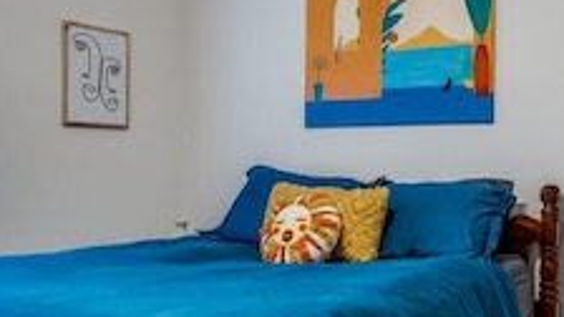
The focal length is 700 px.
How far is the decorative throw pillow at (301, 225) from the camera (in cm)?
268.6
